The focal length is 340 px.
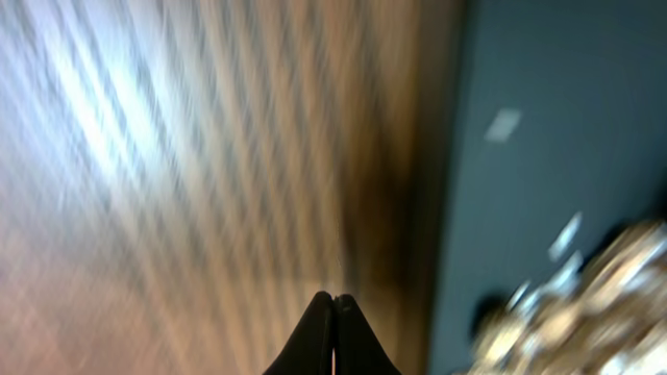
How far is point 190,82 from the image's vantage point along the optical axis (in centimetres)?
8.1

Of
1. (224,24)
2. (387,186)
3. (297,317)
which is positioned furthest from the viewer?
(297,317)

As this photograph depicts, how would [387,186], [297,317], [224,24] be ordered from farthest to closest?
1. [297,317]
2. [387,186]
3. [224,24]

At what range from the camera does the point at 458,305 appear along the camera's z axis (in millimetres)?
117

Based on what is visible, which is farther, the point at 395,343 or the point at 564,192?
the point at 395,343

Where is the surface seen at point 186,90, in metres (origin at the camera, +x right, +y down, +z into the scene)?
(-0.036, -0.024, 0.082)

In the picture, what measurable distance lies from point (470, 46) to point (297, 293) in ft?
0.289

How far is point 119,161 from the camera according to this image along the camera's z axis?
89mm

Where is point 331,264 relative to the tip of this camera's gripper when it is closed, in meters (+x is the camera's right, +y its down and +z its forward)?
(0.000, -0.010, 0.013)

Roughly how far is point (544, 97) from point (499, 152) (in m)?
0.017

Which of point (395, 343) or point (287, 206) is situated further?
point (395, 343)

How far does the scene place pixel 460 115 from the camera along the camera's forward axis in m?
0.088

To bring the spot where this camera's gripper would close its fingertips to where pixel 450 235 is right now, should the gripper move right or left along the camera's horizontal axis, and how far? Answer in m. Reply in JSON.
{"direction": "right", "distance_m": 0.037}

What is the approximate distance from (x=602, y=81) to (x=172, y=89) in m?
0.108

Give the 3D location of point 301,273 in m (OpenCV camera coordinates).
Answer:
(-0.011, 0.027, 0.109)

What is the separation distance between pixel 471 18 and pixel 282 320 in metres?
0.107

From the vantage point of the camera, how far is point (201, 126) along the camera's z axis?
86 millimetres

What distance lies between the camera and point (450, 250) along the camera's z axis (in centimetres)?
10.7

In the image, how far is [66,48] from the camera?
77 millimetres

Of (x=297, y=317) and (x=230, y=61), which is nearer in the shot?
(x=230, y=61)

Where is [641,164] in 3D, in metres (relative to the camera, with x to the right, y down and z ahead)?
(0.086, -0.007, 0.094)

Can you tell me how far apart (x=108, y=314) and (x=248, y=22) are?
105mm

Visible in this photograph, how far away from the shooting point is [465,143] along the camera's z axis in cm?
9.2

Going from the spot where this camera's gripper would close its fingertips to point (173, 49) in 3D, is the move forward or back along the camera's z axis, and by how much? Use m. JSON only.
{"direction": "back", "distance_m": 0.018}

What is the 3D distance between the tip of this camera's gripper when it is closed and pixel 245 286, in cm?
3.2

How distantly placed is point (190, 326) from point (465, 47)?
122 mm

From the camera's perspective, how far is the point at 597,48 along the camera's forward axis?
8.2 cm
